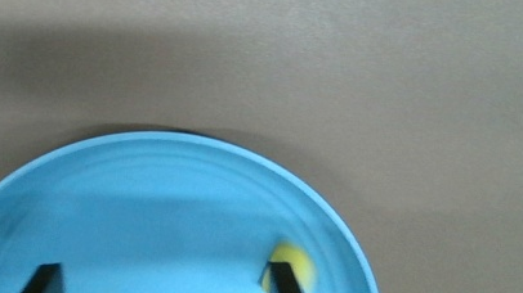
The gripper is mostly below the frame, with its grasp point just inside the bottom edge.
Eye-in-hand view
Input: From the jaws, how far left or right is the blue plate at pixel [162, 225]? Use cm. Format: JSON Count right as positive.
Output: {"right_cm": -0.5}
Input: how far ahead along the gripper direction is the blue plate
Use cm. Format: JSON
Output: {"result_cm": 5.7}
